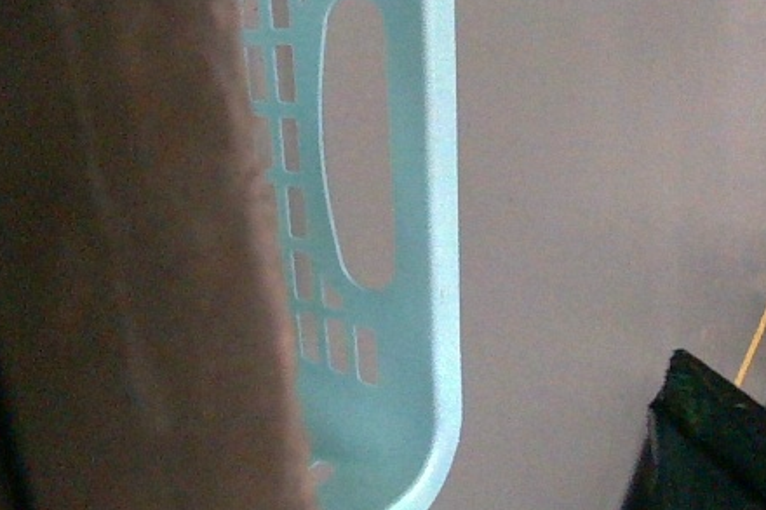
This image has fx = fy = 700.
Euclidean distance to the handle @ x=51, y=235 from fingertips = 5.6 centimeters
